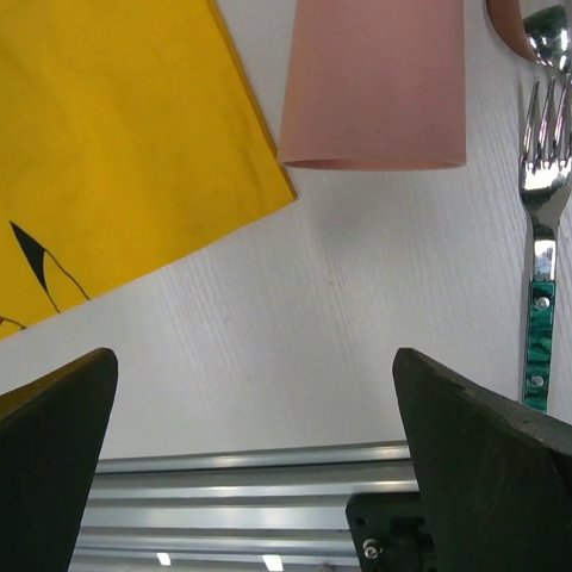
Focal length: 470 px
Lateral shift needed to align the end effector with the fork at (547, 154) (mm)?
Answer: Right 146mm.
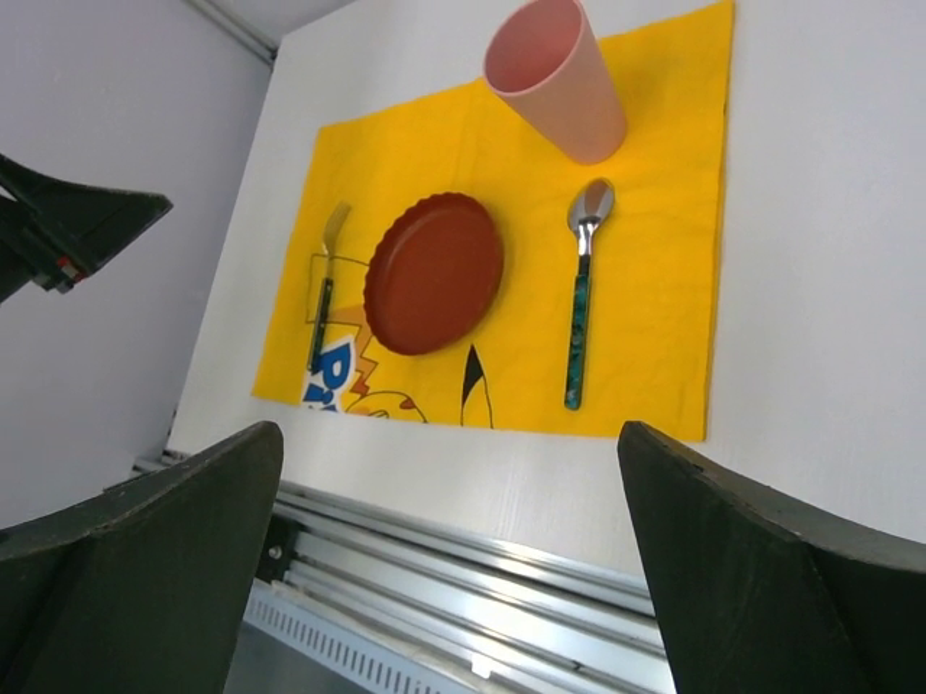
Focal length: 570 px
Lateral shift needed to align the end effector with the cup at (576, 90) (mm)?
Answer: Right 91mm.
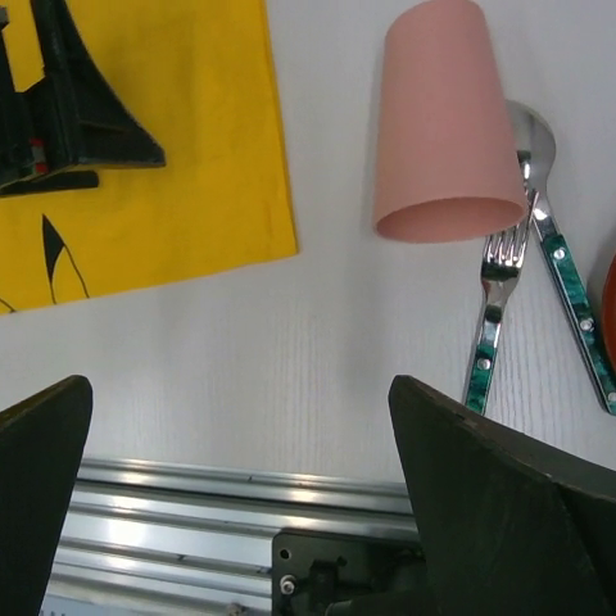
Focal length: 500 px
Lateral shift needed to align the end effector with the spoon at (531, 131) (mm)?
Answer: Right 184mm.
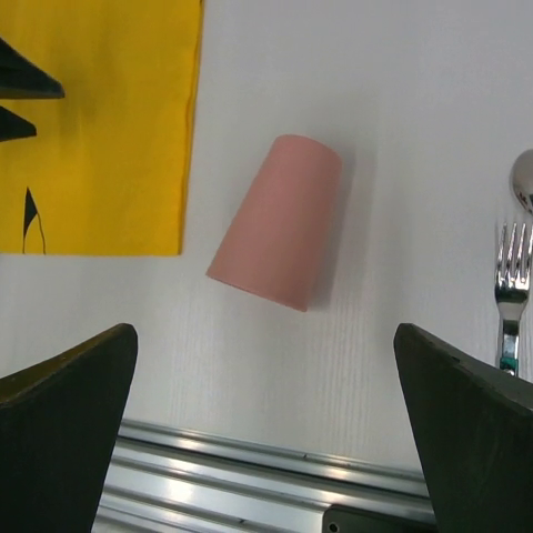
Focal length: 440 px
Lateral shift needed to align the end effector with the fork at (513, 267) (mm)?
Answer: Right 184mm.
